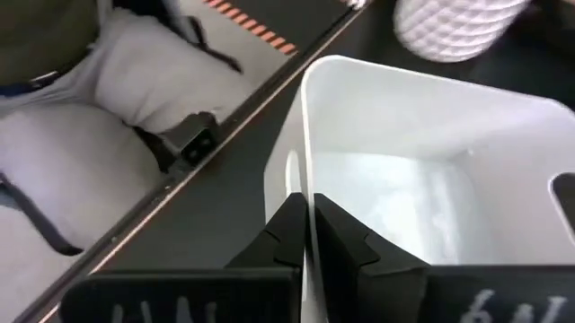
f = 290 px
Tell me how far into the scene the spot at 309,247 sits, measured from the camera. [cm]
9.6 centimeters
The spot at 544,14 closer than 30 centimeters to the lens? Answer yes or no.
no
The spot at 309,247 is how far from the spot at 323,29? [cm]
38.8 centimeters
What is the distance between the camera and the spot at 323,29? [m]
0.415 meters
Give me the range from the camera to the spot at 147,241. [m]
0.309 meters
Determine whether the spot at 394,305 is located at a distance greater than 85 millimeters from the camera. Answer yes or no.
no
